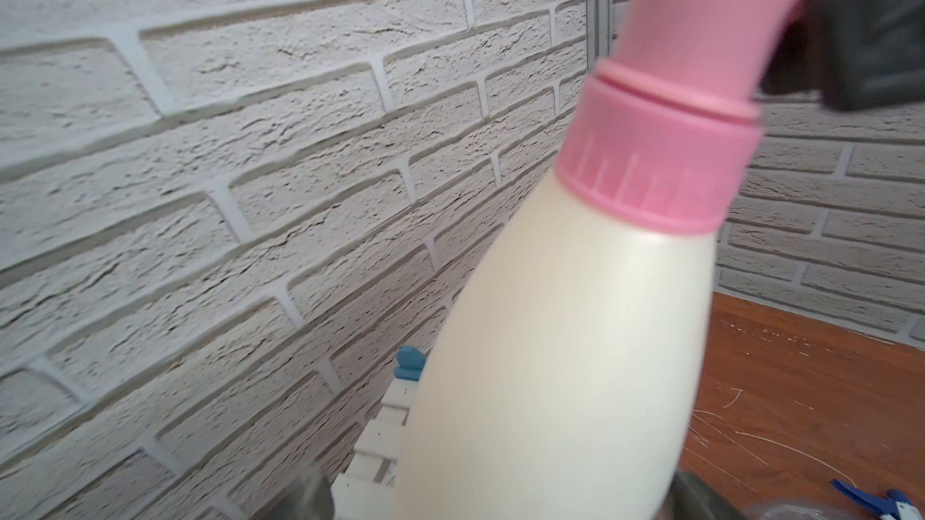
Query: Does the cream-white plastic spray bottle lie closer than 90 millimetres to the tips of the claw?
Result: yes
